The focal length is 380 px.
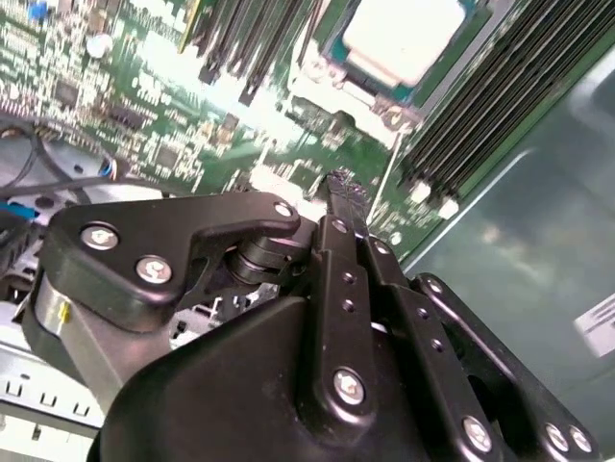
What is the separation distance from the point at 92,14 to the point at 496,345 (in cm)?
21.1

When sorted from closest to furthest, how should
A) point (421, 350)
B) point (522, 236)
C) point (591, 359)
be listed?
point (421, 350) < point (591, 359) < point (522, 236)

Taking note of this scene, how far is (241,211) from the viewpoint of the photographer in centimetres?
10.3

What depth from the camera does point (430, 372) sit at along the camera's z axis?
0.246 ft

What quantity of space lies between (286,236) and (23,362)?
18.4 cm

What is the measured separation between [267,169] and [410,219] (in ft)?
0.31

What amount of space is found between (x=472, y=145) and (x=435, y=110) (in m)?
0.03

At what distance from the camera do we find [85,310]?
0.07 m

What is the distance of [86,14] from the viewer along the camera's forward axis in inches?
6.98

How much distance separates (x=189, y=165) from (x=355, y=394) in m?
0.19

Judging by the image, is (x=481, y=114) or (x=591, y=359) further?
(x=481, y=114)

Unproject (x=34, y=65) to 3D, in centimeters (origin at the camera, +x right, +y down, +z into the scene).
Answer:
(-13.8, -8.3, 19.2)

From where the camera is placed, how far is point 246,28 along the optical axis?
176 millimetres

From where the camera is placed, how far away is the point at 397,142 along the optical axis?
20.8cm

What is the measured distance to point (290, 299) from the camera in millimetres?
88

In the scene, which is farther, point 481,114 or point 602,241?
point 481,114

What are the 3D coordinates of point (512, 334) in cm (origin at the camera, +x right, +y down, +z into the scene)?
(8.8, 4.5, 16.1)

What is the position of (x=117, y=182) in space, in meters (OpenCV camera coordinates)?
(-0.108, -0.027, 0.219)

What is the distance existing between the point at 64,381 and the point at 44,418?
0.144 ft

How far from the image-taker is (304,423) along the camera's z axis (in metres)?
0.06

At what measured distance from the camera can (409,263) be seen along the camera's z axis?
251mm

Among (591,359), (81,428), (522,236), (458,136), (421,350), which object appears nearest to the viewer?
(421,350)

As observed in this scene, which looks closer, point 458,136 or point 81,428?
point 458,136
